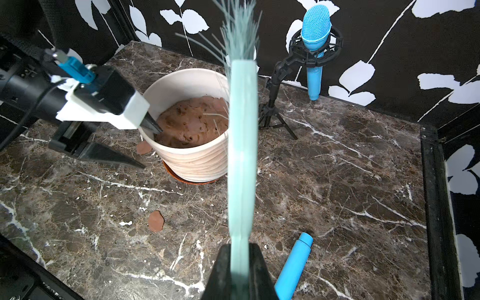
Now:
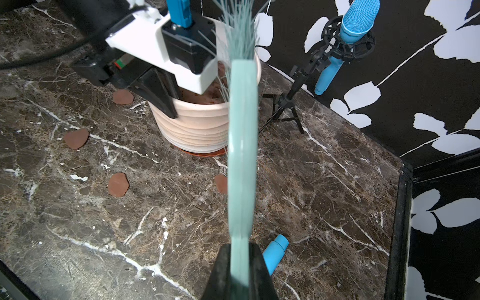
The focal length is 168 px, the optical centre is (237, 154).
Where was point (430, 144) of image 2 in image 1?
[447, 100]
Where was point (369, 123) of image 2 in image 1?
[373, 98]
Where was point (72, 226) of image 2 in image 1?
[129, 263]
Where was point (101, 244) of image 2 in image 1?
[153, 273]
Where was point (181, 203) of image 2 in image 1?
[208, 224]
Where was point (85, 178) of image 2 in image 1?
[130, 222]
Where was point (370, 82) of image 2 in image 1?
[361, 61]
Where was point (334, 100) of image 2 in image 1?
[330, 87]
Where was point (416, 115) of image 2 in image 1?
[419, 76]
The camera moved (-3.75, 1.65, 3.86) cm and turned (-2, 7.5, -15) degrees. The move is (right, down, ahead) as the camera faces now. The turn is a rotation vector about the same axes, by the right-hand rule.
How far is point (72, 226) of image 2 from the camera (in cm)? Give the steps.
In image 1: (129, 263)
Lens distortion: small, but non-square pixels can throw off triangulation
Depth ~ 28.8 cm
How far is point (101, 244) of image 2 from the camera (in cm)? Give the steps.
In image 1: (153, 273)
Lens distortion: small, but non-square pixels can throw off triangulation
Depth ~ 28.7 cm
